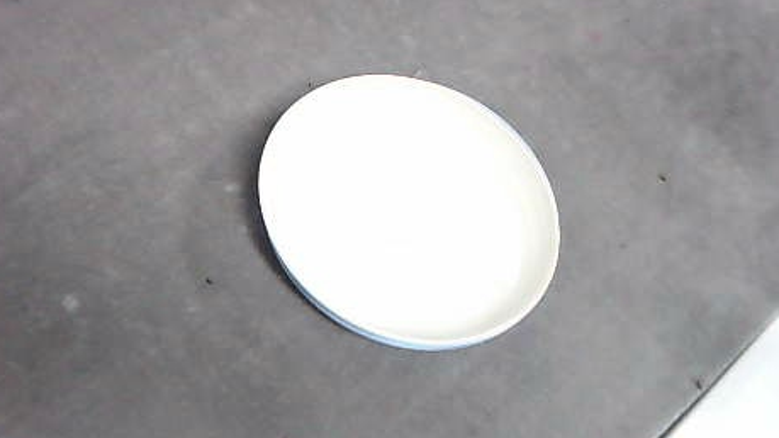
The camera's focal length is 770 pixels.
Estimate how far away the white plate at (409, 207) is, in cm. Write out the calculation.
Physical size ≈ 20.2 cm
Edge pixels: (267, 142), (549, 283)
Size in the image = sqrt((549 - 267)^2 + (283 - 142)^2) = 315 px
Depth = focal length * physical size / size in the image = 770 * 20.2 / 315 = 49.4 cm
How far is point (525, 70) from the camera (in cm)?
60.1
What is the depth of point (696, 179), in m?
0.59
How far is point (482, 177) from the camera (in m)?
0.54
